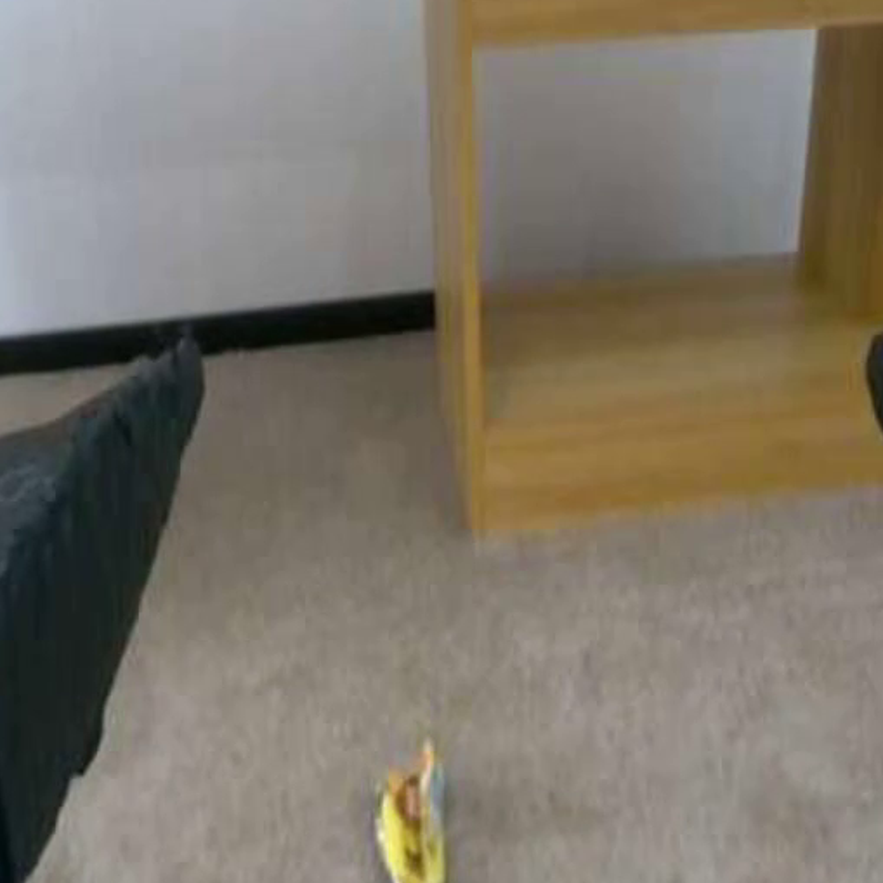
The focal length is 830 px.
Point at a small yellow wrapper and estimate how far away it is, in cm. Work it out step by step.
Pixel: (412, 837)
Endpoints: (374, 827), (442, 823)
Apparent size = sqrt((442 - 374)**2 + (827 - 823)**2) = 68 px
Physical size ~ 4.9 cm
Distance from the camera = focal length * physical size / apparent size = 830 * 4.9 / 68 = 59.8 cm
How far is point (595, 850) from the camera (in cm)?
59.7
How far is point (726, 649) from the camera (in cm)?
75.1
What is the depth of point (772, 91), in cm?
129.5
